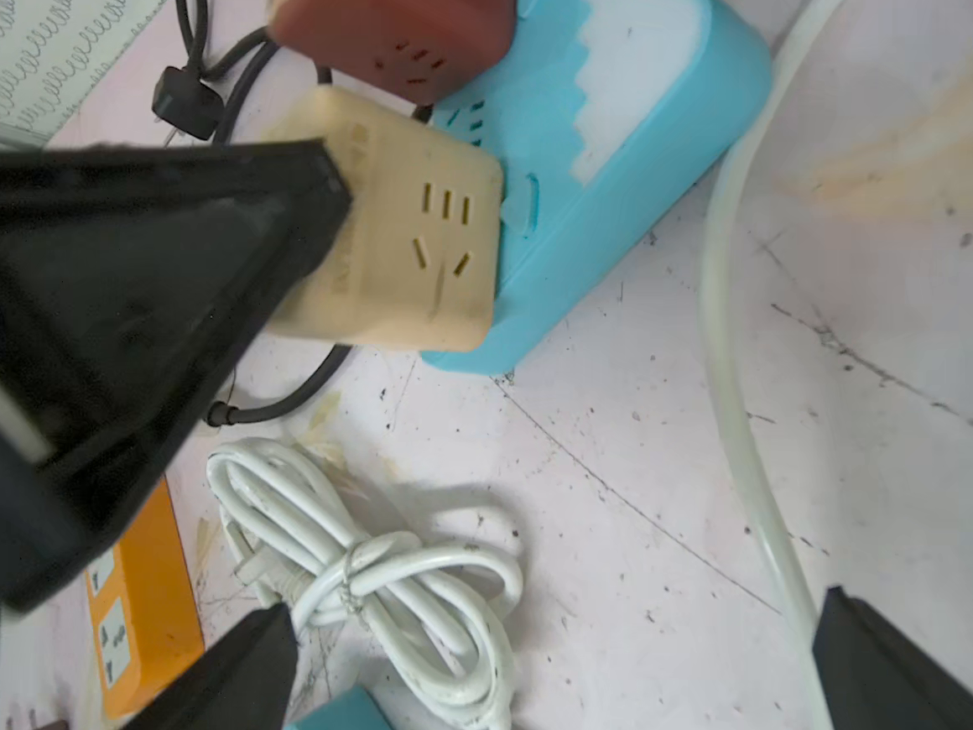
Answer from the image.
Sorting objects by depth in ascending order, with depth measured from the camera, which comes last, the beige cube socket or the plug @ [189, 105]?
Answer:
the plug
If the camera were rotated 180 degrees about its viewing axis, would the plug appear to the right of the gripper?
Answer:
yes
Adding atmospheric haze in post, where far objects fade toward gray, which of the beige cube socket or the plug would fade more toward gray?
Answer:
the plug
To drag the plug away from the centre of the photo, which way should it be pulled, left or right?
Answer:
left
